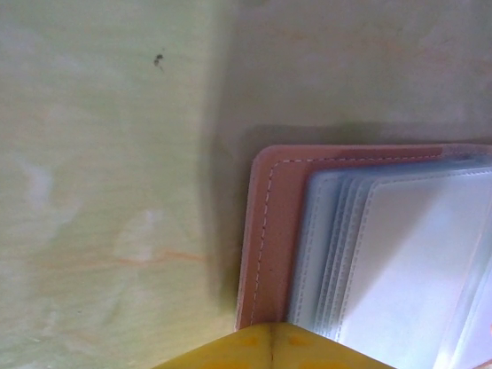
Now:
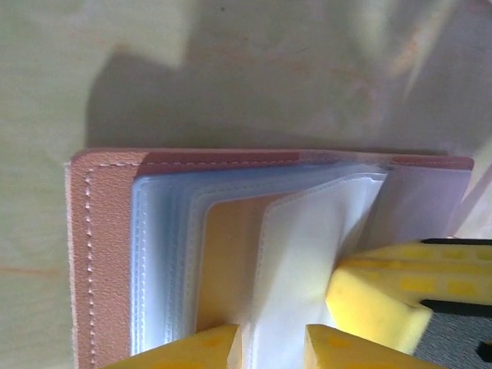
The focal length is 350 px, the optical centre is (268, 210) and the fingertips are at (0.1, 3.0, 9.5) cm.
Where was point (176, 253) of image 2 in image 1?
[337, 242]
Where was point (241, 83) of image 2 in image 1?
[390, 75]
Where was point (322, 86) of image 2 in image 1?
[459, 78]
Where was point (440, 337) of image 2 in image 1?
out of view
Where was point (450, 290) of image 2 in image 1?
out of view
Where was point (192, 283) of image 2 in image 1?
[346, 272]
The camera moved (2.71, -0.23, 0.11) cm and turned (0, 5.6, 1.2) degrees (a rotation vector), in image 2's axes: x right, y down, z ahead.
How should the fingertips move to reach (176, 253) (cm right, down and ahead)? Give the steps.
Same point in image 1: (337, 242)
Lens distortion: small
With the camera's turn undone = (337, 242) rotated by (0, -5.6, -1.2) degrees = (303, 240)
Disparity in x = 303 - 176 = 127 px
Pixels from centre = 303 - 268 = 35 px
Depth = (focal length × move right - pixels from centre × move ahead) / disparity = (350 × 2.71 - 35 × 0.11) / 127 = (948.5 - 3.85) / 127 = 944.65 / 127 = 7.4 cm
Right of the camera = (x - centre x) × depth / focal length = (176 - 268) × 7.4 / 350 = -1.9 cm
Down from the camera = (y - centre y) × depth / focal length = (253 - 210) × 7.4 / 350 = 0.9 cm
From the fingertips = (right, down, depth) - fingertips = (-1.9, 0.9, 7.4) - (0.1, 3.0, 9.5) = (-2.0, -2.1, -2.1) cm
Between the fingers? no
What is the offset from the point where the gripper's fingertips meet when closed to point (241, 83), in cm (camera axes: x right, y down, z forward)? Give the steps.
Same point in image 1: (390, 75)
Lens distortion: small
With the camera's turn undone = (390, 75) rotated by (0, -5.6, -1.2) degrees = (350, 77)
Disparity in x = 350 - 241 = 109 px
Pixels from centre = 350 - 268 = 82 px
Depth = (focal length × move right - pixels from centre × move ahead) / disparity = (350 × 2.71 - 82 × 0.11) / 109 = (948.5 - 9.02) / 109 = 939.48 / 109 = 8.6 cm
Right of the camera = (x - centre x) × depth / focal length = (241 - 268) × 8.6 / 350 = -0.7 cm
Down from the camera = (y - centre y) × depth / focal length = (83 - 210) × 8.6 / 350 = -3.1 cm
From the fingertips = (right, down, depth) - fingertips = (-0.7, -3.1, 8.6) - (0.1, 3.0, 9.5) = (-0.8, -6.1, -0.9) cm
Between the fingers? no
